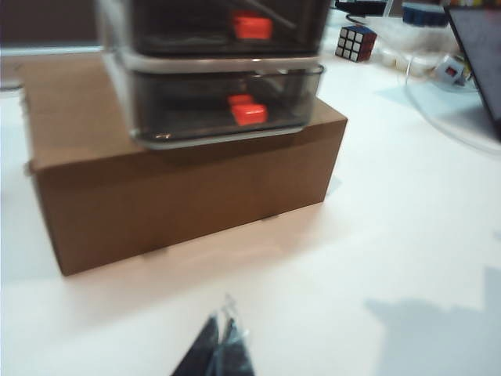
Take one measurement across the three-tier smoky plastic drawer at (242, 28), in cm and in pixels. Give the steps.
True size ≈ 13.1 cm
Edge pixels: (121, 28), (322, 28)
Size in pixels = 322 - 121 = 201 px
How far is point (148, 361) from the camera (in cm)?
21.9
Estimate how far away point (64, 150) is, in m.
0.228
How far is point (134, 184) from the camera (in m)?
0.243
